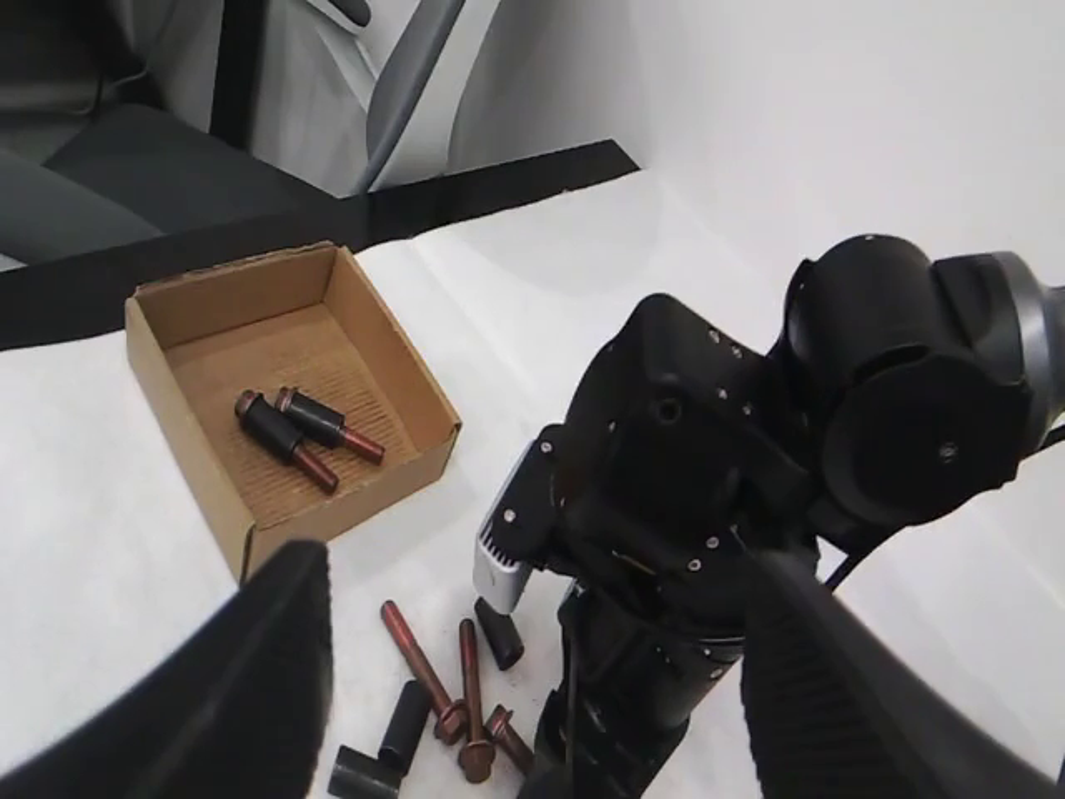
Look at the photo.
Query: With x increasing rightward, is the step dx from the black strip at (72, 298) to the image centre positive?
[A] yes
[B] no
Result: A
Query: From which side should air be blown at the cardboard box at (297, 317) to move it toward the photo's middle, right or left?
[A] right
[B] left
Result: B
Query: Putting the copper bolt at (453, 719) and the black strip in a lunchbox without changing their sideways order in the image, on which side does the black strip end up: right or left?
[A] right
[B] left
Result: B
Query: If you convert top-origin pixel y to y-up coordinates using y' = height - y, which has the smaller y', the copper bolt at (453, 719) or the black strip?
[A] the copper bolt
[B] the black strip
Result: A
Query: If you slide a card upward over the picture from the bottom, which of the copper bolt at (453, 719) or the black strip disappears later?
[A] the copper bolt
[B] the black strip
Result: B
